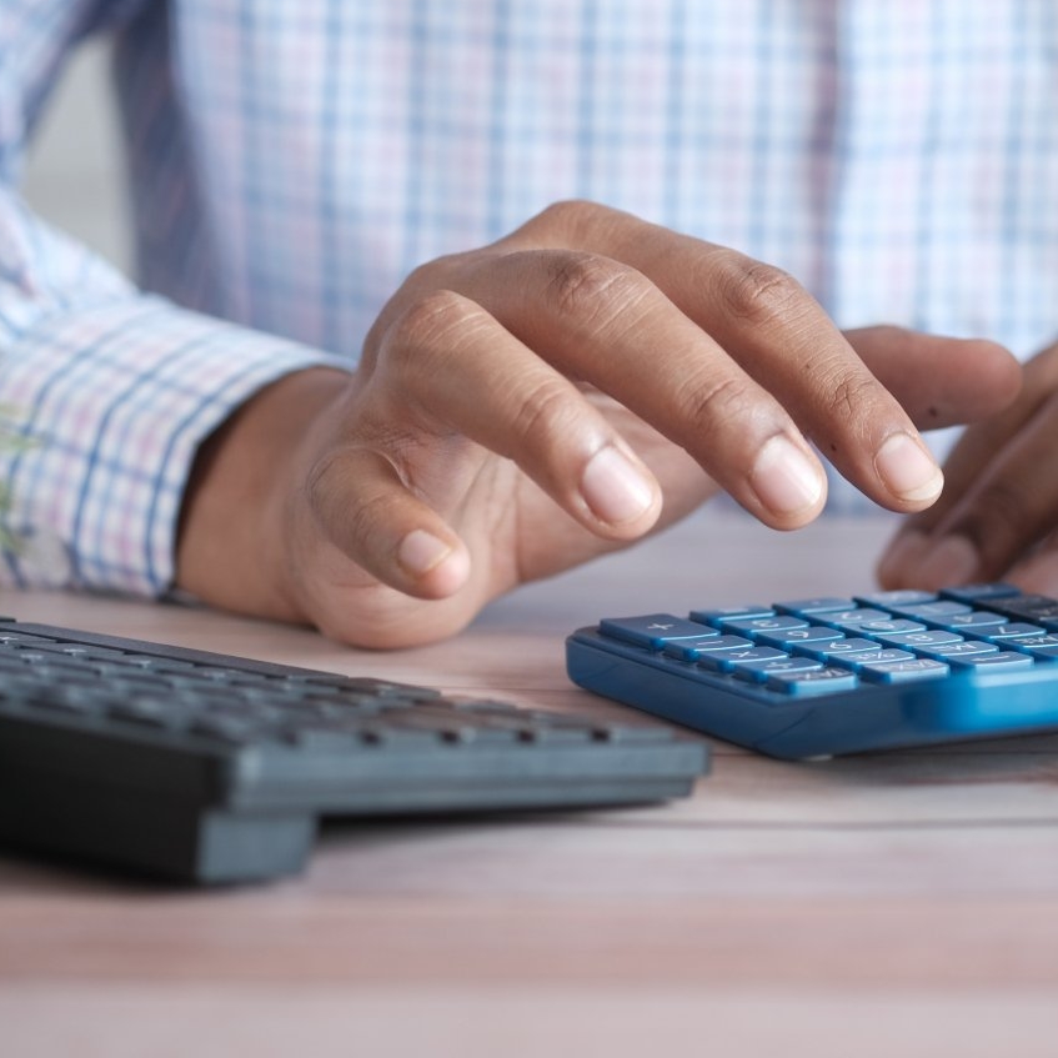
Query: how far the point at [546, 543] from the calculator key seen at [653, 628]
Tell me briefly.
Result: Close to 10.8 centimeters.
Query: Would you say the point at [591, 461] or the point at [597, 838] is farther from the camera? Tell me briefly.
Result: Farther: the point at [591, 461]
Query: What's the depth to the calculator key seen at [653, 628]? Tell me briefly.
Result: 51.6 centimeters or so.
Query: How much distance separates the camera from the point at [727, 731]? Tell me briefly.
Result: About 47.4 centimeters.
Query: Measure how far the point at [727, 731] and the point at [597, 838] are from each other. Tell me briefly.
Result: roughly 6.7 centimeters
Query: Is distance camera to the point at [546, 543] smaller than 40 centimeters? Yes or no?
Result: no
